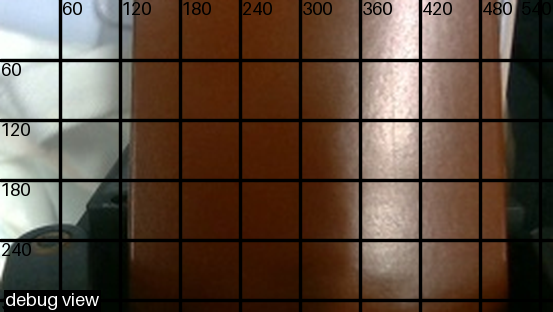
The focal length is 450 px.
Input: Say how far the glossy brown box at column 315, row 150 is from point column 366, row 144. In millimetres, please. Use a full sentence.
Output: From the glossy brown box at column 315, row 150 to point column 366, row 144 it is 8 mm.
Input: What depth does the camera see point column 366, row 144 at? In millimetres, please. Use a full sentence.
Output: The scene depth at point column 366, row 144 is 69 mm.
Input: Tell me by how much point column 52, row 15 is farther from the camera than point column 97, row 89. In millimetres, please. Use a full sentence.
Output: Depth-wise, point column 52, row 15 exceeds point column 97, row 89 by 125 mm.
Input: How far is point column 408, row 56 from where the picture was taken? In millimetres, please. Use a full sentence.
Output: From the lens, point column 408, row 56 is about 70 mm away.
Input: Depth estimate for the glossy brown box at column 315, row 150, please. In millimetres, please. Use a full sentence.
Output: The glossy brown box at column 315, row 150 has a depth from the camera of 69 mm.
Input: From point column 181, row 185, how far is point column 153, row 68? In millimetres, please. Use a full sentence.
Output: The real-world distance between point column 181, row 185 and point column 153, row 68 is approximately 19 mm.
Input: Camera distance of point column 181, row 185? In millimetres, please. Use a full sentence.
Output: Seen from the camera, point column 181, row 185 lies at a depth of 68 mm.
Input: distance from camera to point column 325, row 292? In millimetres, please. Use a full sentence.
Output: The camera sees point column 325, row 292 at a depth of 68 mm.
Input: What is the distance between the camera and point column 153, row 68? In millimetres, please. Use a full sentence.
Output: The image puts point column 153, row 68 at a depth of 69 mm.
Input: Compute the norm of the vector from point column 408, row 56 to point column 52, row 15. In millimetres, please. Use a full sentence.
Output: The estimated distance from point column 52, row 15 to point column 408, row 56 is 241 mm.
